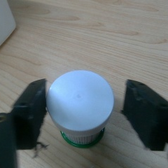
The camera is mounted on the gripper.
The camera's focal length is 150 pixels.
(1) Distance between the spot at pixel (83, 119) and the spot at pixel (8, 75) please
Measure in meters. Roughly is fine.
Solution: The spot at pixel (83, 119) and the spot at pixel (8, 75) are 0.13 m apart.
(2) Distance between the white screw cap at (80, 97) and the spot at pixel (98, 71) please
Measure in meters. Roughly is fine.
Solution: The white screw cap at (80, 97) and the spot at pixel (98, 71) are 0.08 m apart.
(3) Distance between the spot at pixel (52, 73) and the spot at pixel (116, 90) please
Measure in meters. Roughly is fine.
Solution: The spot at pixel (52, 73) and the spot at pixel (116, 90) are 0.07 m apart.
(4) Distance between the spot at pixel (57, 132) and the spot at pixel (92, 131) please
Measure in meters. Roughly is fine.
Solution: The spot at pixel (57, 132) and the spot at pixel (92, 131) are 0.06 m apart.
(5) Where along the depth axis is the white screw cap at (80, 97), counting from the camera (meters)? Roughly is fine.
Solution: Relative to the camera, the white screw cap at (80, 97) sits at a depth of 0.09 m.
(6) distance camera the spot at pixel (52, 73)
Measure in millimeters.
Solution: Relative to the camera, the spot at pixel (52, 73) sits at a depth of 167 mm.
